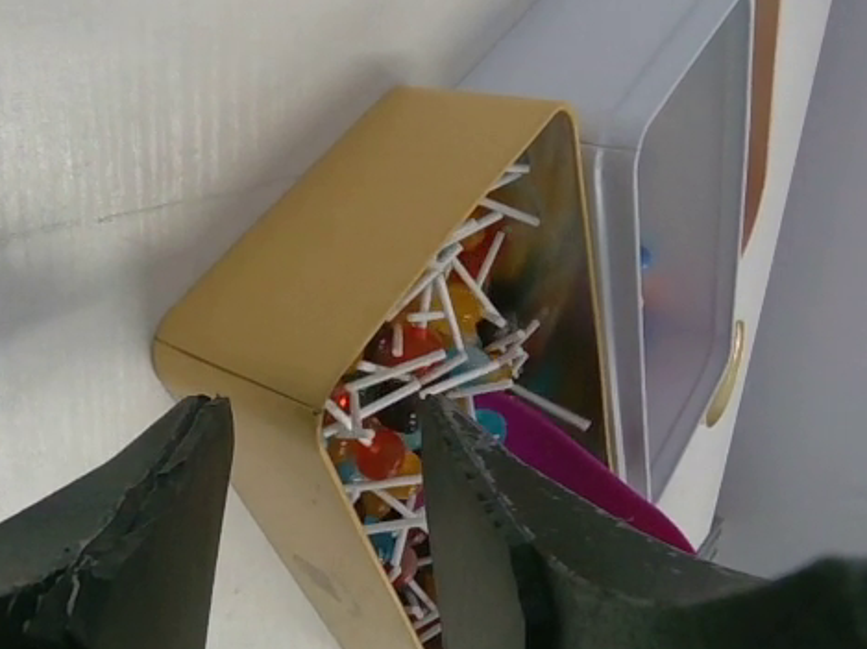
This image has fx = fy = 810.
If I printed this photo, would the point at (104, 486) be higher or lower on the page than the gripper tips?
The point at (104, 486) is lower in the photo.
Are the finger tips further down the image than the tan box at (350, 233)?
Yes.
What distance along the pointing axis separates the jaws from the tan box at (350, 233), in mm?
The approach depth from the fingertips to the tan box at (350, 233) is about 49 mm.
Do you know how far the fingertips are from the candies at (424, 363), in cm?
The separation between the fingertips and the candies at (424, 363) measures 9.1 cm.
